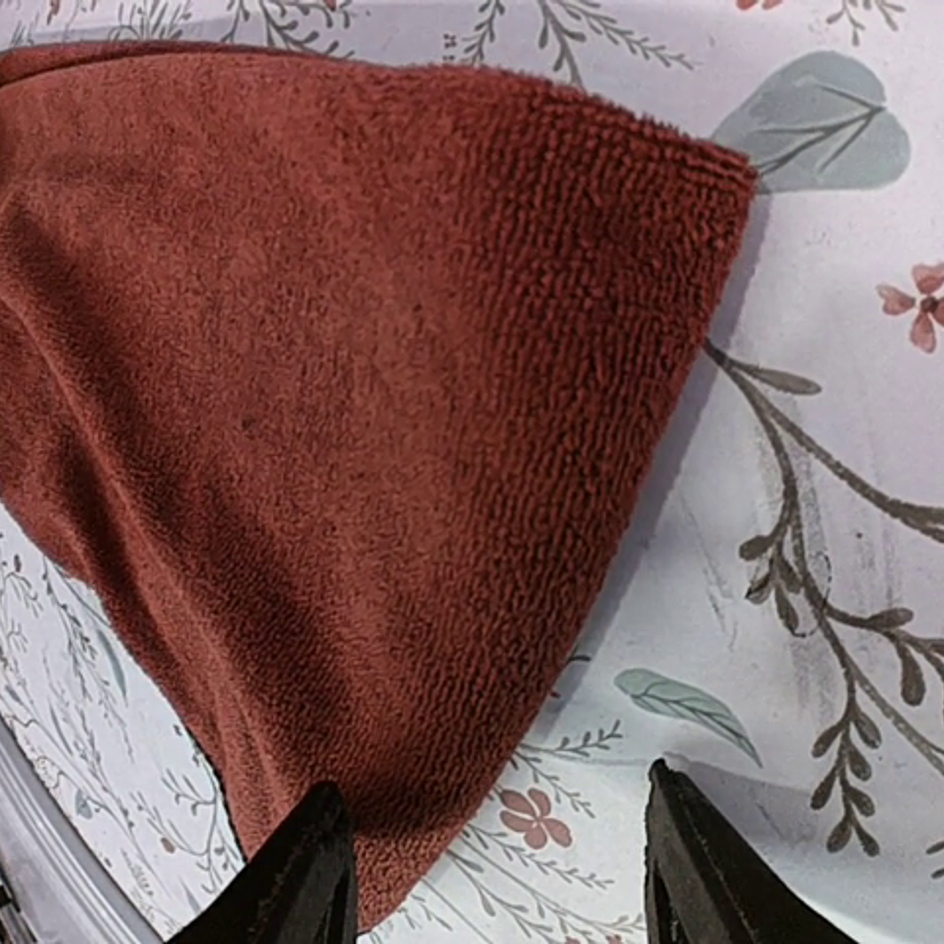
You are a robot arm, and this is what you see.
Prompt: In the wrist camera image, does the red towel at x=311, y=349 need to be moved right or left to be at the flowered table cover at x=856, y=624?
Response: Right.

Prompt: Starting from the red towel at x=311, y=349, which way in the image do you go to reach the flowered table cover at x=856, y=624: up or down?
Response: Down.

